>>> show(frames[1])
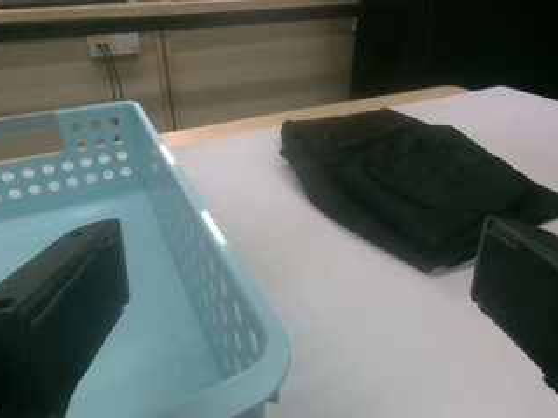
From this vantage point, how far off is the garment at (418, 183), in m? 0.332 m.
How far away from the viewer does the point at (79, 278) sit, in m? 0.071 m.
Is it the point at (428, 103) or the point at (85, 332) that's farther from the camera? The point at (428, 103).
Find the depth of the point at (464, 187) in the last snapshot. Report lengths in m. 0.323 m.
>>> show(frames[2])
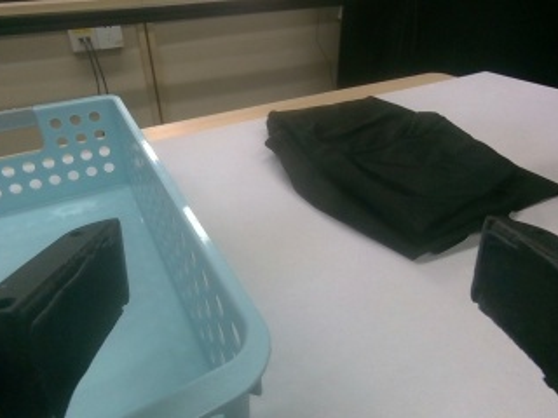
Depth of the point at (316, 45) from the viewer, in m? 1.746 m.
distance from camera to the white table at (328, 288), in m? 0.246 m.
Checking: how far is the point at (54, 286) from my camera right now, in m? 0.066 m.
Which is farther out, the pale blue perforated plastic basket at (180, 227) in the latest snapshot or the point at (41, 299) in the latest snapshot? The pale blue perforated plastic basket at (180, 227) in the latest snapshot.
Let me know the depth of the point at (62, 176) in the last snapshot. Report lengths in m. 0.315 m.
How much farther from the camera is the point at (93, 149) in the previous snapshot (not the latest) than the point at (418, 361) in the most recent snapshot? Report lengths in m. 0.114 m.
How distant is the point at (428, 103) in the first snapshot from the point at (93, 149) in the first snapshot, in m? 0.488 m.
